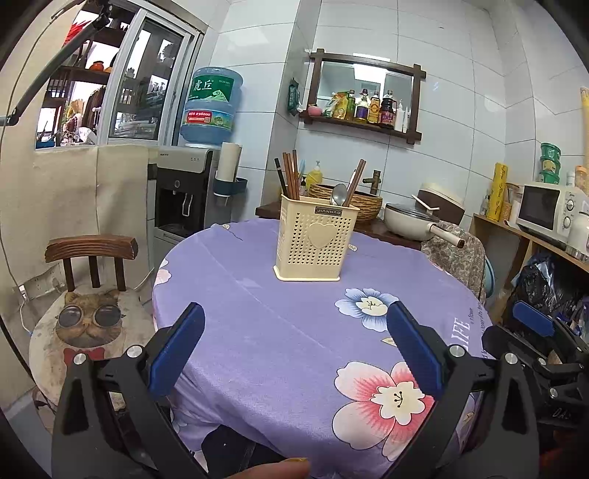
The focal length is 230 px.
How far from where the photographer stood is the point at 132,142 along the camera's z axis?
31.62 inches

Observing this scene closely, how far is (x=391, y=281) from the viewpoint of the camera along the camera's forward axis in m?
0.485

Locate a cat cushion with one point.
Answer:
[88,321]

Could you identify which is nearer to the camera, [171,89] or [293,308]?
[293,308]

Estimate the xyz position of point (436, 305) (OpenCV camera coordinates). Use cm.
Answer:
(29.2, 13.8, 38.4)

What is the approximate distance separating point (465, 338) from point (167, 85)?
1.484m

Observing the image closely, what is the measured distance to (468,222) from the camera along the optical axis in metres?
1.196

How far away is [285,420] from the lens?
0.158 meters

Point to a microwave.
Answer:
(552, 210)

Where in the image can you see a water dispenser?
[184,195]

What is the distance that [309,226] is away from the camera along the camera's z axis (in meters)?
0.401

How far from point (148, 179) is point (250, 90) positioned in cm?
69.0

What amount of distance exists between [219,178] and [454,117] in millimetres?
1478

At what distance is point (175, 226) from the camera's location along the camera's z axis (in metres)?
1.023

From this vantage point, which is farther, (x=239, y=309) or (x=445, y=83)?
(x=445, y=83)

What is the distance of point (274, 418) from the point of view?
16.0 cm

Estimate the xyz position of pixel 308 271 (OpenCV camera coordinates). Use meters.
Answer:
(0.027, 0.064, 0.436)

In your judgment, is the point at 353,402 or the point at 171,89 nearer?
the point at 353,402

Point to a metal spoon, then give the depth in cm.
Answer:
(338, 194), 46.6 cm

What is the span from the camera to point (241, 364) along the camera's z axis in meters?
0.217

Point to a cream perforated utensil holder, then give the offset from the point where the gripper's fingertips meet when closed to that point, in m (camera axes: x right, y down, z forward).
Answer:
[313,240], offset (0.035, -0.031, 0.281)

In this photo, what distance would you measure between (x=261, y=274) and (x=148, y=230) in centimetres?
89.9
